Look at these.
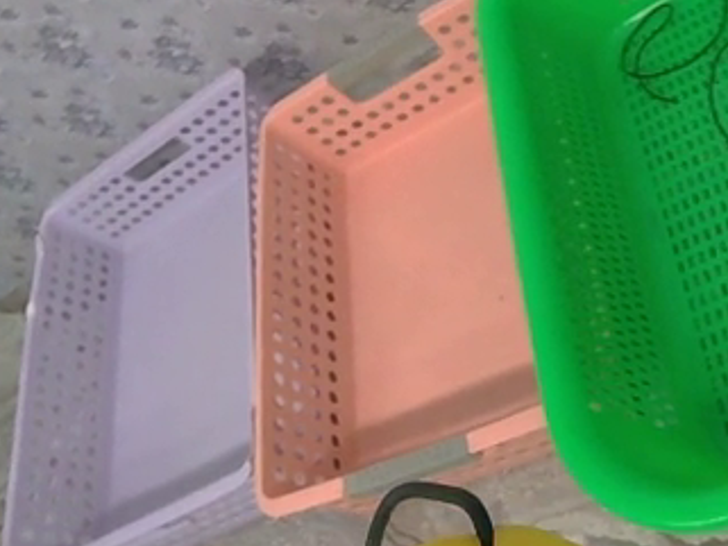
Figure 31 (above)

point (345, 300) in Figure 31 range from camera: 63.3 centimeters.
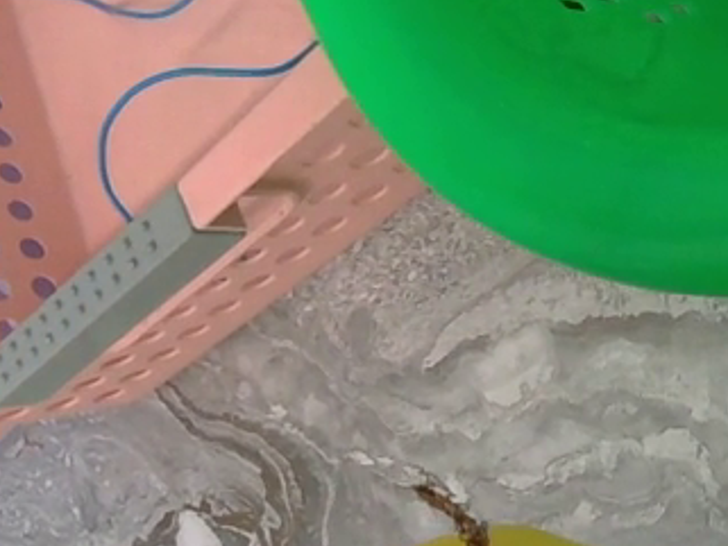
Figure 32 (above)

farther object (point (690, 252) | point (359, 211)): Point (359, 211).
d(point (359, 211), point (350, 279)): 3.4 centimeters.
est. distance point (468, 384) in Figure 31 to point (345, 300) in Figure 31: 12.9 centimeters.
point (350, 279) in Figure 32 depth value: 25.0 centimeters.
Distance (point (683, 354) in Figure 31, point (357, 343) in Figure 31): 24.0 centimeters.
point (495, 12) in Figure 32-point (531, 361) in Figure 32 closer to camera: Point (495, 12) in Figure 32.
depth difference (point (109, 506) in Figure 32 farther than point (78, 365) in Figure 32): 11.7 centimeters.
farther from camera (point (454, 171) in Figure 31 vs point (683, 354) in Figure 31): Point (454, 171) in Figure 31.
